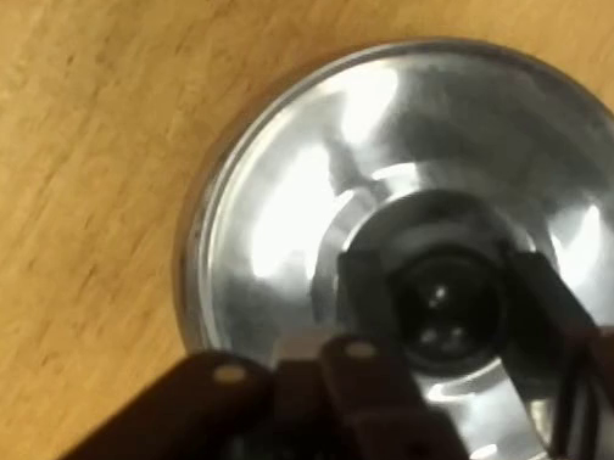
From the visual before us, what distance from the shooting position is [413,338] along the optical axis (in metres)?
0.166

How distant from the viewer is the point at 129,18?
0.826ft

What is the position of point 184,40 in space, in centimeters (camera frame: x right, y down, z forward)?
(-3.5, -5.4, 25.3)

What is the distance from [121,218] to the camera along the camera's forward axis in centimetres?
26.4

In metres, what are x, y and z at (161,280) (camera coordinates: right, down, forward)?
(-0.044, 0.015, 0.268)

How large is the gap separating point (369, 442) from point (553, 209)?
3.74 inches

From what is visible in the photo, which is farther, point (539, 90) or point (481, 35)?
point (481, 35)

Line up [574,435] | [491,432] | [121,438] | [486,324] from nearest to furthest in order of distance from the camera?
1. [121,438]
2. [574,435]
3. [486,324]
4. [491,432]

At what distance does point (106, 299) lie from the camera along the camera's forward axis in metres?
0.269

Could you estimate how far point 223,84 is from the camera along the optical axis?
25.6cm

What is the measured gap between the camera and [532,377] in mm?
160

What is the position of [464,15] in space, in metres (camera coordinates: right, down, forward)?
(0.044, -0.061, 0.252)

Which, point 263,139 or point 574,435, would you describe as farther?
point 263,139

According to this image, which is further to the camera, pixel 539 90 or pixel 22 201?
pixel 22 201

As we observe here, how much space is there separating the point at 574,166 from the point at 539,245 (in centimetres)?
1.7

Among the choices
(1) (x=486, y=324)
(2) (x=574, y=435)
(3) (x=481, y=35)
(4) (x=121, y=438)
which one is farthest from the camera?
(3) (x=481, y=35)

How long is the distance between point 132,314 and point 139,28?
8.5 centimetres

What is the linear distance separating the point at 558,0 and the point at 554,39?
0.011 m

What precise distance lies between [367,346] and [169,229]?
0.480 feet

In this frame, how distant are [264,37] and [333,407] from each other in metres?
0.161

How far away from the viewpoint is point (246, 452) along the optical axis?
0.376 ft

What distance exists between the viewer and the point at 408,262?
0.548 ft

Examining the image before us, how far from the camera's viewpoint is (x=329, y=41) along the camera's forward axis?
0.254 metres
